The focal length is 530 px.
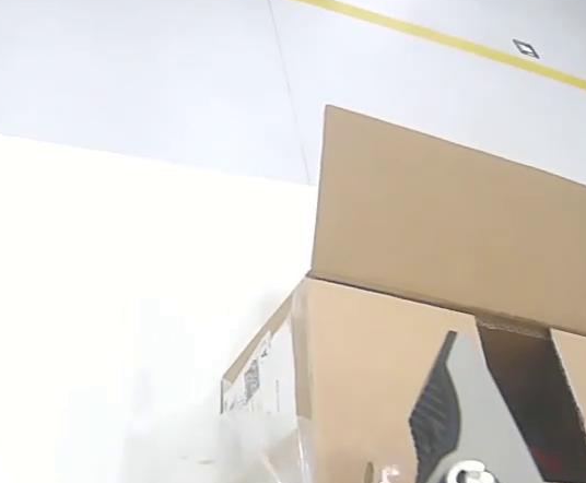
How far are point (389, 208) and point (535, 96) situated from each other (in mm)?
2552

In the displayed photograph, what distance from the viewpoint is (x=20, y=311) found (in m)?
0.386

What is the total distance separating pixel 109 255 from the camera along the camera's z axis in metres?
0.454

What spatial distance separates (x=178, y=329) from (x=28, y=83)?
1.251m

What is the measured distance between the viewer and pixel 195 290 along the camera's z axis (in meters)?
0.471

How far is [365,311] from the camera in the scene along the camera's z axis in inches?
12.59

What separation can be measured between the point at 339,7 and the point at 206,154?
1.232 meters

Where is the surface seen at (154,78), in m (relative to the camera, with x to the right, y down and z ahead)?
(-0.423, -0.503, 1.624)

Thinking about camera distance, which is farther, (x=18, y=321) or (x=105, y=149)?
(x=105, y=149)

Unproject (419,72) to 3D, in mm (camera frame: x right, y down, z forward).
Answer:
(502, -679, 2330)

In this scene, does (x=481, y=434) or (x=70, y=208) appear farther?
(x=70, y=208)

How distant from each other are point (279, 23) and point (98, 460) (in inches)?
79.95

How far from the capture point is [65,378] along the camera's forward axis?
37.0 cm

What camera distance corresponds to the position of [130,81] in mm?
1567

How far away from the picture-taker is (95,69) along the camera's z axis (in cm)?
153.7

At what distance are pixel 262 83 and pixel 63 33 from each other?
654mm

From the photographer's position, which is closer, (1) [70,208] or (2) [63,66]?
(1) [70,208]

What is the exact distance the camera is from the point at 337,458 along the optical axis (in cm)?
25.5

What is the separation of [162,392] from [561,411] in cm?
28.1

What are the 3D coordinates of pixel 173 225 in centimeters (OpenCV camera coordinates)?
(-11.6, -1.6, 50.4)

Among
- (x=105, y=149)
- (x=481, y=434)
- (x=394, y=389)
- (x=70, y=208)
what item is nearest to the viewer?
(x=481, y=434)

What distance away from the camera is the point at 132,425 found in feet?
1.220

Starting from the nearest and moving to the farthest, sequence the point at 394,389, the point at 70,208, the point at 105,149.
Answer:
the point at 394,389, the point at 70,208, the point at 105,149
